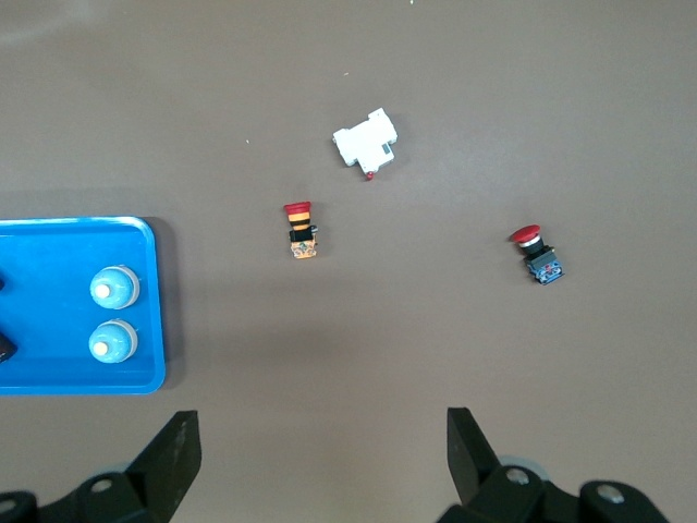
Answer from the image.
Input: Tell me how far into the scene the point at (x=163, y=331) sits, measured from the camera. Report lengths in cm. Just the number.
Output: 63.8
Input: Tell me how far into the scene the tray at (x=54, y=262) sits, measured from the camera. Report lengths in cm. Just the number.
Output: 63.5
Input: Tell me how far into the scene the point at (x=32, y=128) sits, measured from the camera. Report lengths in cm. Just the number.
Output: 61.5
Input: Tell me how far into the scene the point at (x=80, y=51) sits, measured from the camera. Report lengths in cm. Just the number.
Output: 59.9
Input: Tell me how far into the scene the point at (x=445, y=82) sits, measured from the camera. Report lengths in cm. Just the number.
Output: 57.3
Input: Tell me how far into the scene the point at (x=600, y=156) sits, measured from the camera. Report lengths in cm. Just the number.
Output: 57.1
